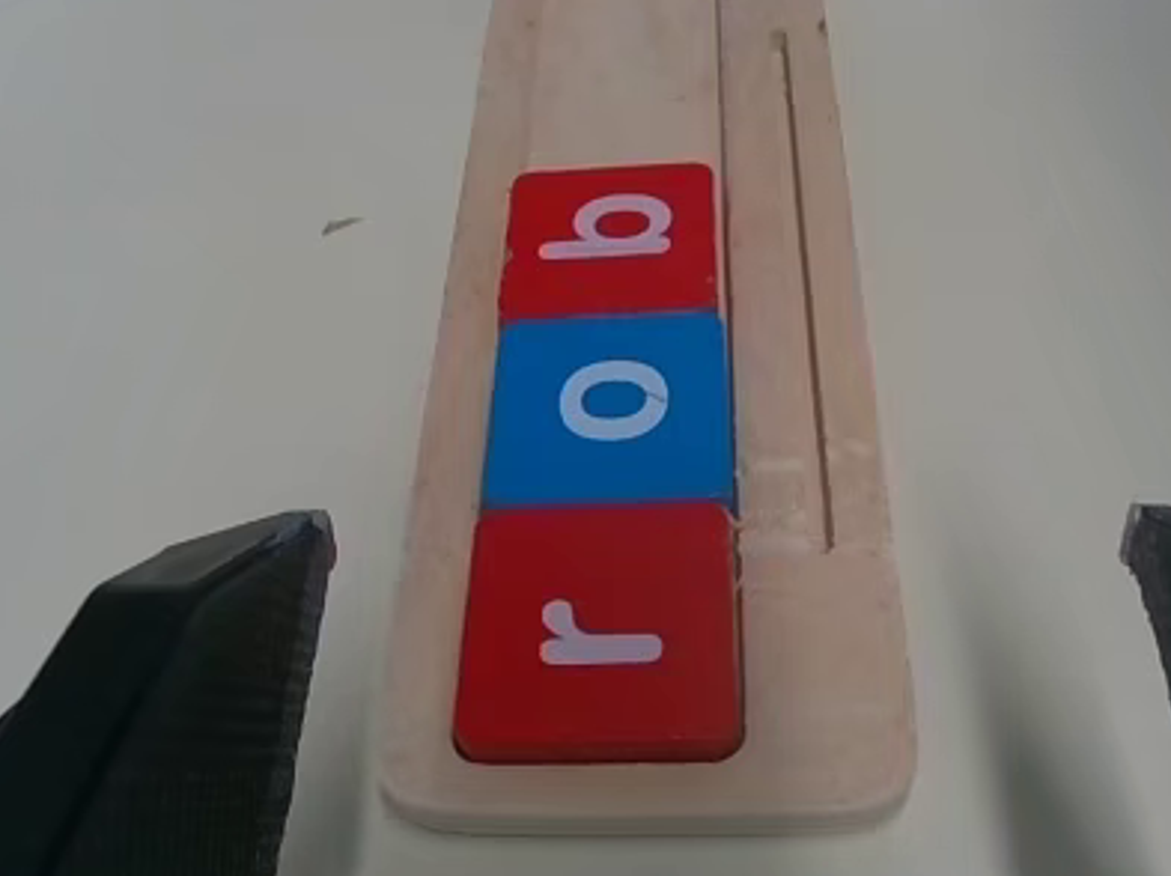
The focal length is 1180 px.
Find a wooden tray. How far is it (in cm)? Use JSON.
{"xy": [686, 49], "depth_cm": 18.6}
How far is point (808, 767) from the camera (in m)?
0.114
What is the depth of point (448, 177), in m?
0.181
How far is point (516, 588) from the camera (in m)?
0.124
